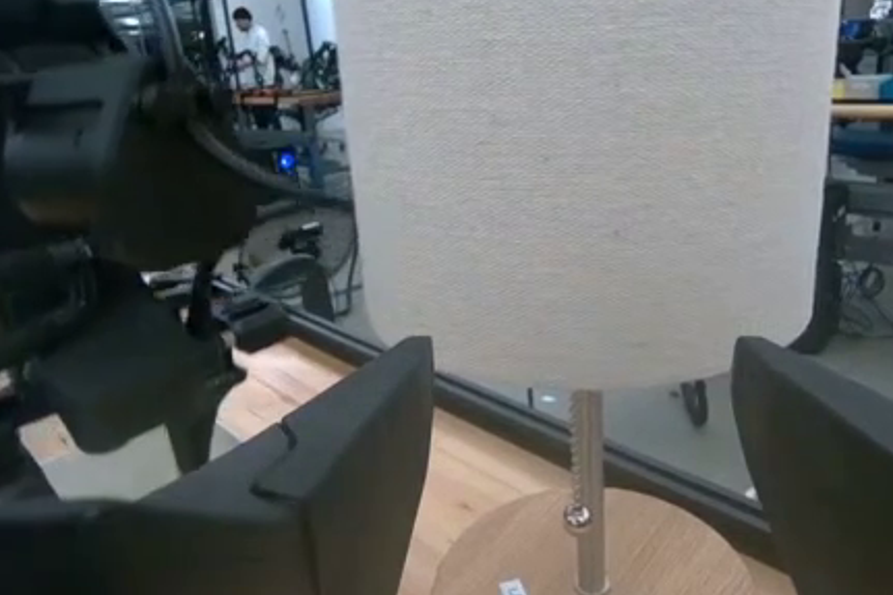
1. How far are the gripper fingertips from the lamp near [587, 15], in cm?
10.0 centimeters
